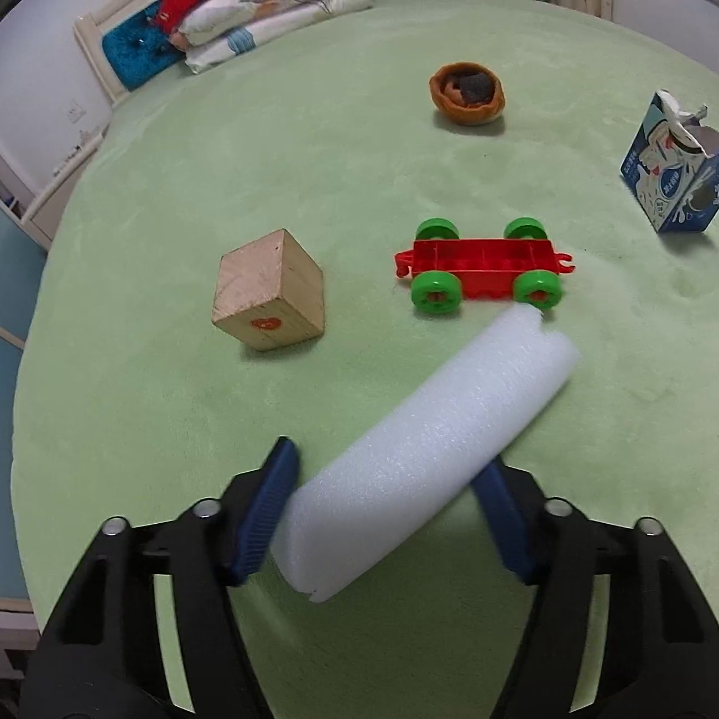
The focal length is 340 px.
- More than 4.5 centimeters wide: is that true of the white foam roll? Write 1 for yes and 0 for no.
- 0
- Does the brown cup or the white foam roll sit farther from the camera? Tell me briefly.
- The more distant is the brown cup.
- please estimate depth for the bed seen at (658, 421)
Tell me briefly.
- Close to 10.0 centimeters.
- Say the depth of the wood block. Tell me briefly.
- Close to 11.7 centimeters.
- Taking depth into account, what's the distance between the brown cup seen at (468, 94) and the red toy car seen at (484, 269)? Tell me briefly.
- Roughly 16.9 centimeters.
